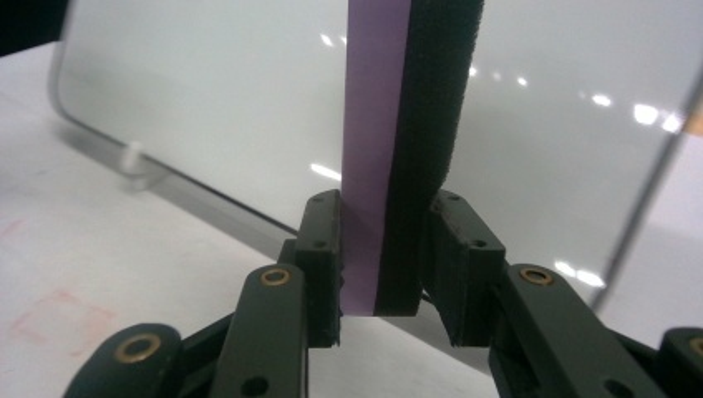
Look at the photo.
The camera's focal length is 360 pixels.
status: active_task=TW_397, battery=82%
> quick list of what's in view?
gripper fingers, purple and black block, whiteboard, white surface with faint red marks
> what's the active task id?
TW_397
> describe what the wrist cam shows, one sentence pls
A dark two-fingered gripper is holding an upright purple and black block in front of a tilted whiteboard on a white surface.
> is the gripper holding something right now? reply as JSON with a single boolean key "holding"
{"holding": true}
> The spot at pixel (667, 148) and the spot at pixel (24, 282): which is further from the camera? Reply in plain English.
For the spot at pixel (667, 148) versus the spot at pixel (24, 282), the deeper object is the spot at pixel (24, 282).
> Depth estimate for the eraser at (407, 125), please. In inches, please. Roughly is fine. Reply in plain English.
The camera's distance to the eraser at (407, 125) comes out to 3 inches.
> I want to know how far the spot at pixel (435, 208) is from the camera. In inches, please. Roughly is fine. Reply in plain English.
Seen from the camera, the spot at pixel (435, 208) lies at a depth of 4 inches.
